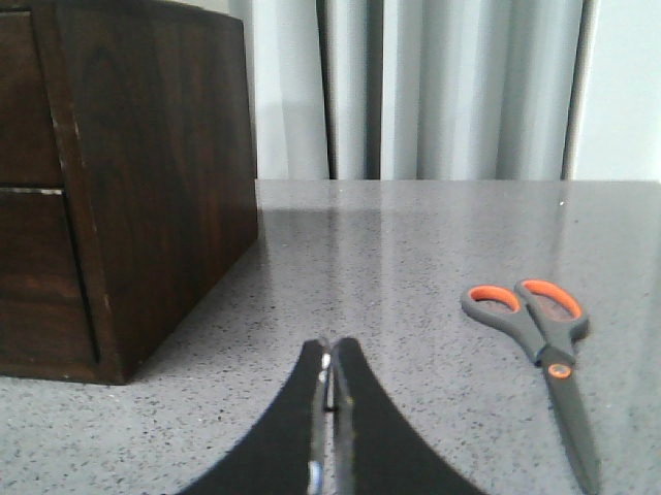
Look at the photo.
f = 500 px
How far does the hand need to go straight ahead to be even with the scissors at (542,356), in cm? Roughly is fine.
Close to 15 cm.
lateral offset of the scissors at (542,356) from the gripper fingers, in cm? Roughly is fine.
Roughly 12 cm right for the scissors at (542,356).
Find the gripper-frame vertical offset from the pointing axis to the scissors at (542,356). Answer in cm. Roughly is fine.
Move the gripper 10 cm down.
